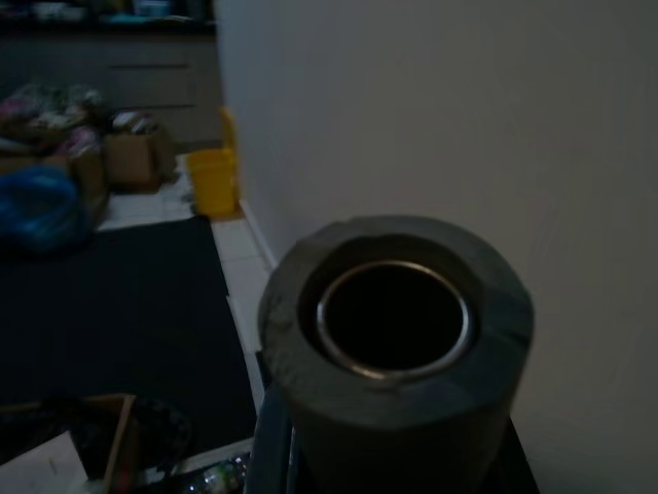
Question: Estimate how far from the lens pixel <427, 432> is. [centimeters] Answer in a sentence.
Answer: The distance between the lens and pixel <427, 432> is 7.1 cm.

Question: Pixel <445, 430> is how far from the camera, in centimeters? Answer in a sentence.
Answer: Pixel <445, 430> is at a depth of 7.2 cm.

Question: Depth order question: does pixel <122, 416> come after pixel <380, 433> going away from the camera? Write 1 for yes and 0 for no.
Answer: 1

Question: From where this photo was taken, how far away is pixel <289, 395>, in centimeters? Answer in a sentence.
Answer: Pixel <289, 395> appears at a camera distance of 7.6 cm.

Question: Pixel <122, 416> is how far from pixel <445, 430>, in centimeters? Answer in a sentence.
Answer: The direct distance between pixel <445, 430> and pixel <122, 416> works out to 90.7 cm.

